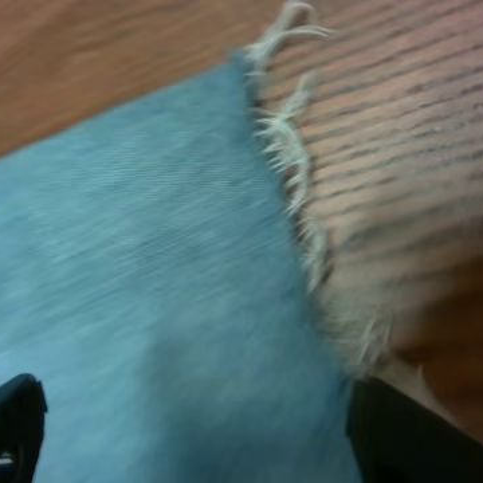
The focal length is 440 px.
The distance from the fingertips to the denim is 7.5 centimetres.
